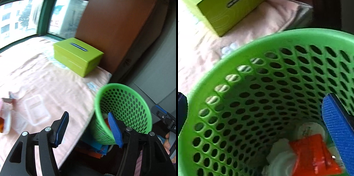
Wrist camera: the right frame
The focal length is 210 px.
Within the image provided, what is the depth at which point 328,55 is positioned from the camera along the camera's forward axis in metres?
0.29

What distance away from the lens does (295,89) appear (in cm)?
36.6

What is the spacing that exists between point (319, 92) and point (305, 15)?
0.14 meters

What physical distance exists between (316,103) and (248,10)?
0.23m

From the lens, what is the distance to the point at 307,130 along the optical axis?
1.362 ft

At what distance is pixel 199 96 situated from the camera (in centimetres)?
27.6

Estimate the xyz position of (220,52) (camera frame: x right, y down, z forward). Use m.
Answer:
(-0.081, -0.063, 0.361)

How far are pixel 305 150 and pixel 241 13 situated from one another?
0.29 m

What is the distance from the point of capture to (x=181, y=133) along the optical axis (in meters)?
0.23

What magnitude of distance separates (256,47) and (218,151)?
166 mm

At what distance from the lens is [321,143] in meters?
0.36

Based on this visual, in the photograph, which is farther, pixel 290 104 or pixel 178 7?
pixel 178 7

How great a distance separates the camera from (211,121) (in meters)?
0.29

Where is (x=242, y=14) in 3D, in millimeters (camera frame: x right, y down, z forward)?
(-46, -143, 389)

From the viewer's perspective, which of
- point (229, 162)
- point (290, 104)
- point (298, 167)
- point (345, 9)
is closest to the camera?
point (229, 162)

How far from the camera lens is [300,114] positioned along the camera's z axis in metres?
0.41

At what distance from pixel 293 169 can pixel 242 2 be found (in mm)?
327

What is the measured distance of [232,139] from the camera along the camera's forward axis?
33.4cm

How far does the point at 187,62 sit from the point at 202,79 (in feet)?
0.34

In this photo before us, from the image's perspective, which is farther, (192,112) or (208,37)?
(208,37)

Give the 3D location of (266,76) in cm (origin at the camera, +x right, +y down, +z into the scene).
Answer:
(0.1, -1.9, 33.8)

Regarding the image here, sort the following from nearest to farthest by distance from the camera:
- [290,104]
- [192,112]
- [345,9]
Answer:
[192,112] < [290,104] < [345,9]
